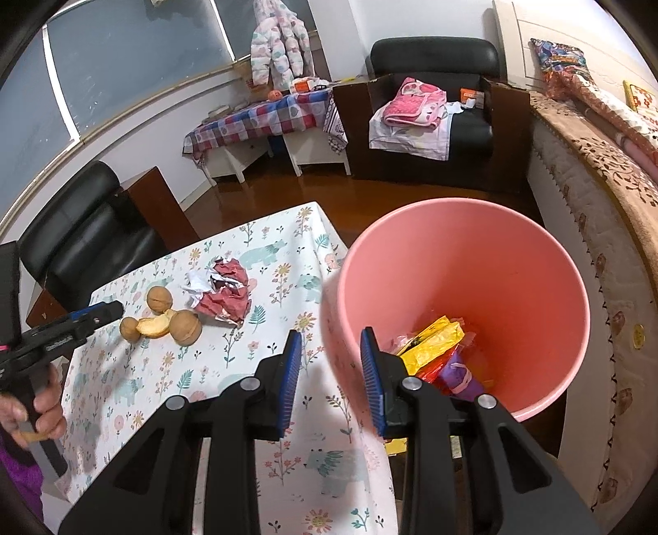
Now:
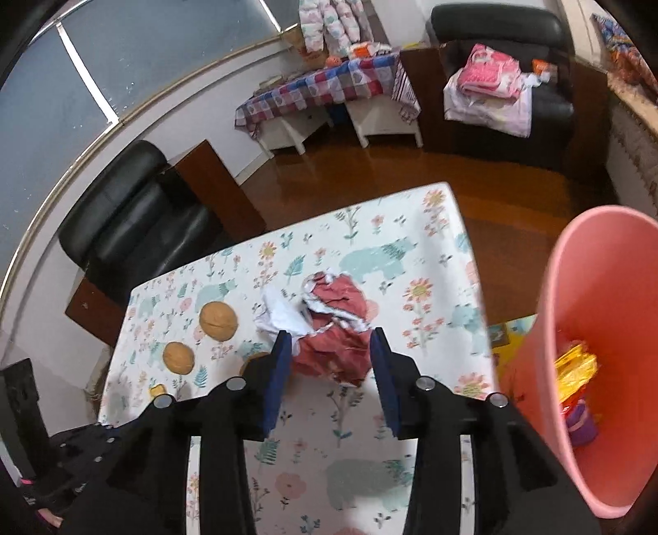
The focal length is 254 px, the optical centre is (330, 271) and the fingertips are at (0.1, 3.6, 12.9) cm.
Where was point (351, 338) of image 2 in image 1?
[233, 293]
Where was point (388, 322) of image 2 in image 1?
[262, 290]
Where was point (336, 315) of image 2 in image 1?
[227, 281]
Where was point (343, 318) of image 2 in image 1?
[230, 282]
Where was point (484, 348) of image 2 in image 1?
[315, 298]
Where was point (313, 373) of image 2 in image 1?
[211, 312]
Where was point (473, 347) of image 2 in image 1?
[307, 297]
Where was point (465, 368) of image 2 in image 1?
[301, 310]
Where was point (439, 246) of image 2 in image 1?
[298, 242]
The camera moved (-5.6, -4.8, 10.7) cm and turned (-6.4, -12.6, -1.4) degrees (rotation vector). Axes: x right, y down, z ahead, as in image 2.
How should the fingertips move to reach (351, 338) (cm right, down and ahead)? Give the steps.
Match in image 1: (233, 293)
Lens distortion: small
Without the rotation = (233, 293) rotated by (6.4, 12.6, 1.4) degrees = (293, 262)
Disparity in y = 262 − 338 = -76 px
Pixels from centre = 262 − 271 = -9 px
Depth = (focal length × move down − pixels from centre × move ahead) / disparity = (254 × (-4.8) − (-9) × 10.7) / (-76) = (-1219.2 − (-96.3)) / (-76) = -1122.9 / (-76) = 14.8 cm
Right of the camera = (x − centre x) × depth / focal length = (351 − 330) × 14.8 / 254 = 1.2 cm
Down from the camera = (y − centre y) × depth / focal length = (338 − 271) × 14.8 / 254 = 3.9 cm
From the fingertips = (right, down, depth) − fingertips = (1.2, 3.9, 14.8) − (0.1, 3.6, 12.9) = (1.1, 0.3, 1.9) cm
Would closing now pinch that exact spot? no
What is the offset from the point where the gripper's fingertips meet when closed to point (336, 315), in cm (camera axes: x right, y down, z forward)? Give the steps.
Match in image 1: (227, 281)
Lens distortion: small
Without the rotation = (227, 281) rotated by (6.4, 12.6, 1.4) degrees = (288, 251)
Disparity in y = 251 − 315 = -64 px
Pixels from centre = 251 − 271 = -20 px
Depth = (focal length × move down − pixels from centre × move ahead) / disparity = (254 × (-4.8) − (-20) × 10.7) / (-64) = (-1219.2 − (-214)) / (-64) = -1005.2 / (-64) = 15.7 cm
Right of the camera = (x − centre x) × depth / focal length = (336 − 330) × 15.7 / 254 = 0.4 cm
Down from the camera = (y − centre y) × depth / focal length = (315 − 271) × 15.7 / 254 = 2.7 cm
From the fingertips = (right, down, depth) − fingertips = (0.4, 2.7, 15.7) − (0.1, 3.6, 12.9) = (0.3, -0.9, 2.8) cm
Would closing now pinch that exact spot? no
